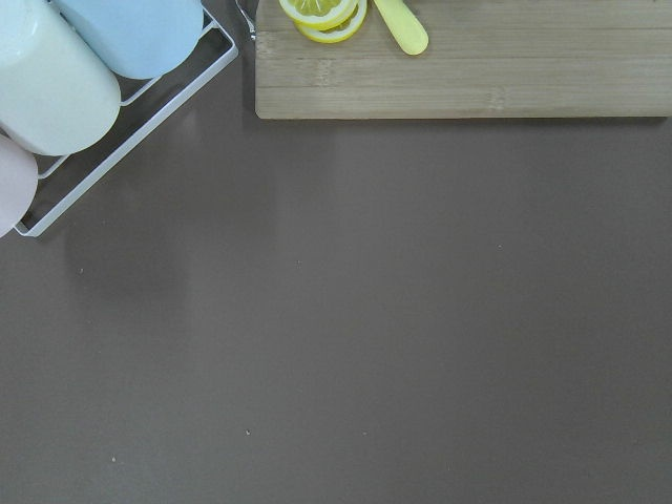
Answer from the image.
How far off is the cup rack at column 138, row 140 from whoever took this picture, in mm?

396 mm

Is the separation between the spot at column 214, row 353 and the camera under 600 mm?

yes

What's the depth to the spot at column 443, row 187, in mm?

391 mm

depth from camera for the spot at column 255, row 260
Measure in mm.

395 mm

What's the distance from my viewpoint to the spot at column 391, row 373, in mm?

390 mm

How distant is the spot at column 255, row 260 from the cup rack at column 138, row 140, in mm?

137 mm

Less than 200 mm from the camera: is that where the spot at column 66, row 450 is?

no

